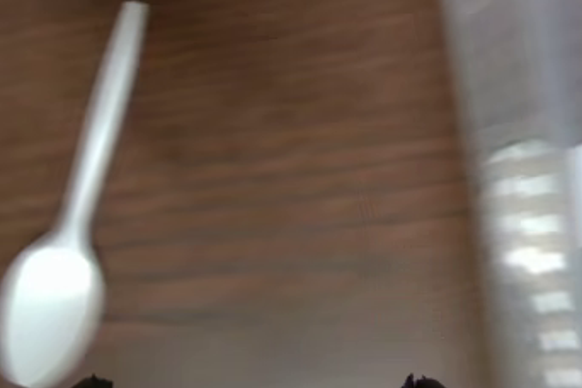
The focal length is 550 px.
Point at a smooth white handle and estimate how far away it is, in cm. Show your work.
Pixel: (109, 97)
Endpoints: (69, 239), (137, 2)
Size in pixels = sqrt((137 - 69)^2 + (239 - 2)^2) = 247 px
Physical size ≈ 10.6 cm
Distance from the camera = focal length * physical size / size in pixels = 550 * 10.6 / 247 = 23.6 cm
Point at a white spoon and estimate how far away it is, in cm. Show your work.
Pixel: (50, 303)
Endpoints: (22, 385), (146, 14)
Size in pixels = sqrt((146 - 22)^2 + (385 - 14)^2) = 391 px
Physical size ≈ 16.5 cm
Distance from the camera = focal length * physical size / size in pixels = 550 * 16.5 / 391 = 23.2 cm
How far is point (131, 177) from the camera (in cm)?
24.1
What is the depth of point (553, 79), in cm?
24.3
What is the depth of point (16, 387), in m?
0.243
